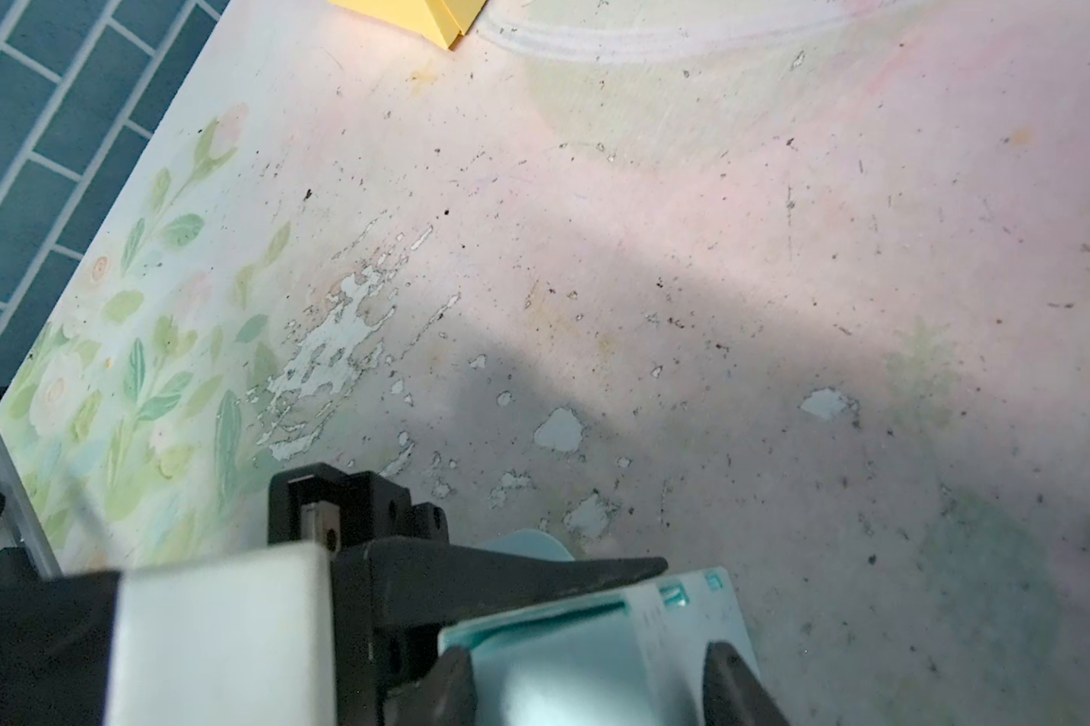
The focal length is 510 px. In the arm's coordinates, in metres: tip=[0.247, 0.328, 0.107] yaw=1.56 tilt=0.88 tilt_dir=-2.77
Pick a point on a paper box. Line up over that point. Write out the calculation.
Paper box: at (582, 714)
Going straight down, the gripper lands at: (577, 673)
Gap right in the image ≈ 0.004 m
Gap up in the image ≈ -0.004 m
Image right, in the arm's axes = (cos(yaw), sin(yaw)) = (cos(1.56), sin(1.56)) = (0.011, 1.000)
Image up, in the arm's axes = (-sin(yaw), cos(yaw)) = (-1.000, 0.011)
Move = gap right · image right + gap up · image up = 0.004 · (0.011, 1.000) + (-0.004) · (-1.000, 0.011) = (0.004, 0.004) m
New position = tip + move = (0.247, 0.328) + (0.004, 0.004) = (0.251, 0.332) m
Distance to move = √(0.004² + 0.004²) = 0.006 m
Already lined up (within 0.02 m)? 0.006 < 0.02, so yes
